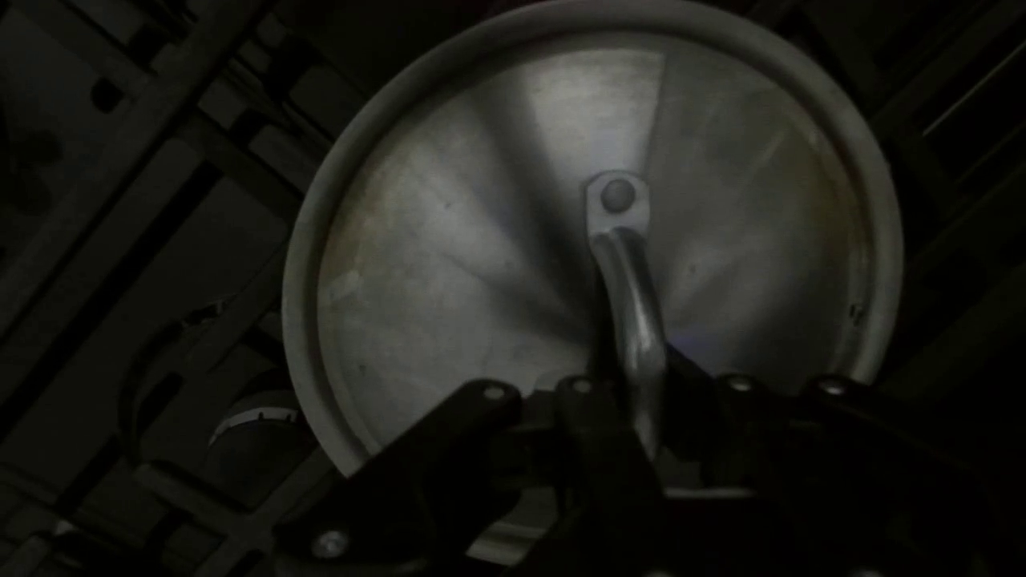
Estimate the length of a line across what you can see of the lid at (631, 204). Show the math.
True span ≈ 17.3 cm
Edge pixels: (286, 267), (882, 159)
Span in the image = √((882 − 286)² + (267 − 159)²) = 606 px
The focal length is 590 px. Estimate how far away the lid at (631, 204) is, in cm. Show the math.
Distance = focal length × true span / span in the image = 590 × 17.3 / 606 = 16.8 cm
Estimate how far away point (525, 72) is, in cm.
15.9
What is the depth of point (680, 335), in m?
0.17
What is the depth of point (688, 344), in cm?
17.3
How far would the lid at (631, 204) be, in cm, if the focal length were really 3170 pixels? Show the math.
Distance = focal length × true span / span in the image = 3170 × 17.3 / 606 = 90.5 cm
